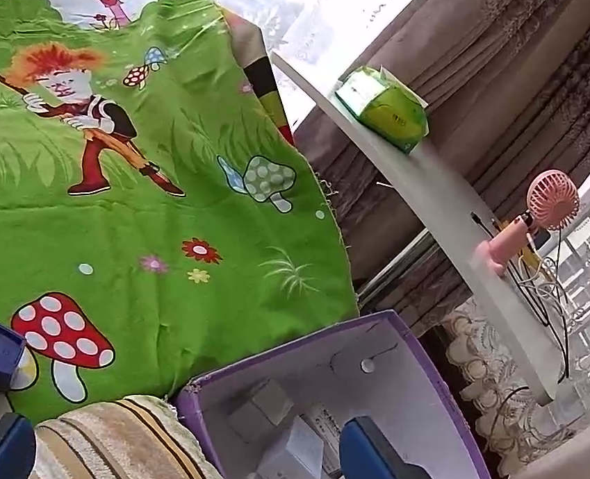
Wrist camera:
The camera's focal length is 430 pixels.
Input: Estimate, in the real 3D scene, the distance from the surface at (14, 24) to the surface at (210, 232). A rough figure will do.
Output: roughly 368mm
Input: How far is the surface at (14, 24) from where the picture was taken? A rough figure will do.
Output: roughly 397mm
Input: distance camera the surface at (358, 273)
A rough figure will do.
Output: roughly 1491mm
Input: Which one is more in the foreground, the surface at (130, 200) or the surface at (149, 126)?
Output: the surface at (130, 200)
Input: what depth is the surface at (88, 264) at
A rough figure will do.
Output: roughly 266mm
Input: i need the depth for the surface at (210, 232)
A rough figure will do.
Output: roughly 378mm
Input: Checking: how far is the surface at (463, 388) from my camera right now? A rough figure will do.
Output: roughly 1595mm
